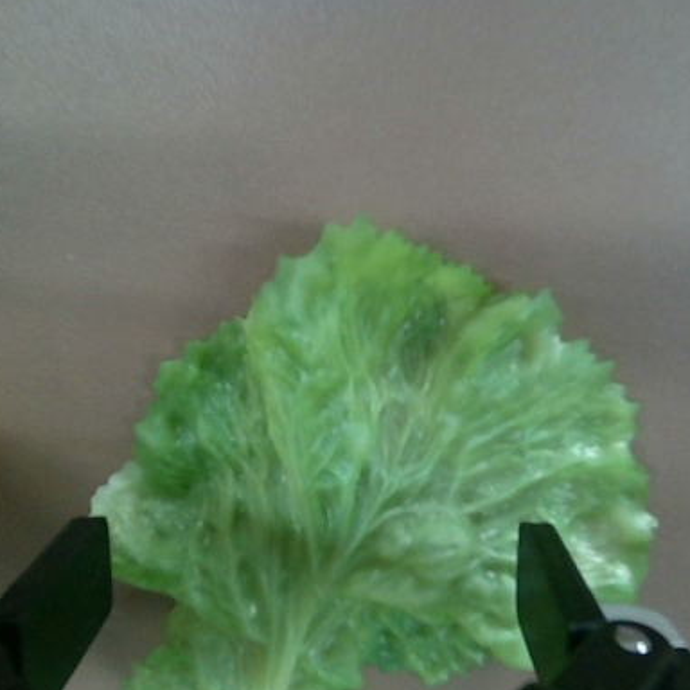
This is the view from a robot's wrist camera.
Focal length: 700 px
how far the lettuce from gripper fingers
I need it in centimeters. No need to be exact.
~3 cm

